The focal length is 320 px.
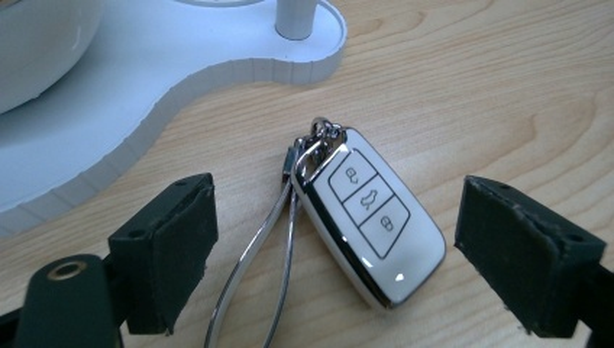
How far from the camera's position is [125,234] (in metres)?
0.064

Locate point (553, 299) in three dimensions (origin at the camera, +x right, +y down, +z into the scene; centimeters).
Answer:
(5.0, 2.6, 6.4)

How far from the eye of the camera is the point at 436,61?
0.626ft

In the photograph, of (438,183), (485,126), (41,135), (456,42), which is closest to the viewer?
(41,135)

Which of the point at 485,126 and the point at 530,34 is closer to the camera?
the point at 485,126

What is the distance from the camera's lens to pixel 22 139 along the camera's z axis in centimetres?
12.1

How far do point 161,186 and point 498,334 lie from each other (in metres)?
0.149

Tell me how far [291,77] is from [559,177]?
0.149 m

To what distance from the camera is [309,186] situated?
4.60 inches

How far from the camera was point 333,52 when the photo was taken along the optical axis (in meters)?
0.165

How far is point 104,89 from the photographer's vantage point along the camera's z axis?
0.136 meters

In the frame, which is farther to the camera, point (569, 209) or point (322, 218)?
point (569, 209)

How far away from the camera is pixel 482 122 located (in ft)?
0.567

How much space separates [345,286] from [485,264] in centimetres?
5.6

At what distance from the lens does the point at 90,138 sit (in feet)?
0.408

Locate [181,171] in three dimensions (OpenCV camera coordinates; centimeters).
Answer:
(-5.5, -0.1, 13.7)

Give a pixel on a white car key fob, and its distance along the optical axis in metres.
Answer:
[369,224], 0.113 metres
